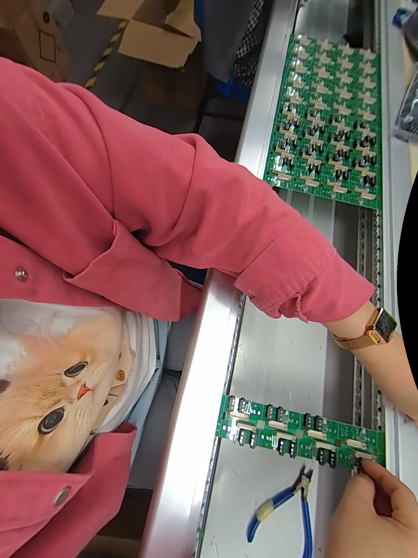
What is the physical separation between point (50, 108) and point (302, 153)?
351 mm

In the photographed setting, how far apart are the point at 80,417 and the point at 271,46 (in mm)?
959

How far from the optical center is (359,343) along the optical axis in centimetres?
19.2

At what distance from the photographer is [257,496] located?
0.309 metres

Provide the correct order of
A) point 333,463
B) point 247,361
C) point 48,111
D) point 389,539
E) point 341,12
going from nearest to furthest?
point 48,111
point 389,539
point 333,463
point 247,361
point 341,12

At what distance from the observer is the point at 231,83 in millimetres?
837

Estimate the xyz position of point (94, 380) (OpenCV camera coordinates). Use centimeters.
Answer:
(-11.1, 9.9, 21.4)

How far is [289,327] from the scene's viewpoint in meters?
0.375

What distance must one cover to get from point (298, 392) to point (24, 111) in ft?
1.397

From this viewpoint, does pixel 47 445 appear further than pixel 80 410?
No

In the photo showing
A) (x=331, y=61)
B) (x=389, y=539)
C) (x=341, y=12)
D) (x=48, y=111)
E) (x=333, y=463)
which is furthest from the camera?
(x=341, y=12)

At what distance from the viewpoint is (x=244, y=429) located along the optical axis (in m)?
0.239

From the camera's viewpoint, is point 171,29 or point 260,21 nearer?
point 260,21

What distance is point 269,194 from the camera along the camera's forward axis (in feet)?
0.620

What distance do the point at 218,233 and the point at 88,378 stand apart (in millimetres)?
182

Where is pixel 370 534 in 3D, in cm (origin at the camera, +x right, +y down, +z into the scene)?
(12.1, 19.2, 16.5)

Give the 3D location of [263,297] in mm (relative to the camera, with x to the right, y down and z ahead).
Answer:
(53, 18, 210)

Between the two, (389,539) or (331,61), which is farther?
(331,61)

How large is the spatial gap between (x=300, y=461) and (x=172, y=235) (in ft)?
1.222

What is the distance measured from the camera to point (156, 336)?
1.286ft

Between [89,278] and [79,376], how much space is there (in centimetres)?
9.6

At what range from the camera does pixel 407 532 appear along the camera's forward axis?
0.163 metres

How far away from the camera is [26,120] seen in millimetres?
113
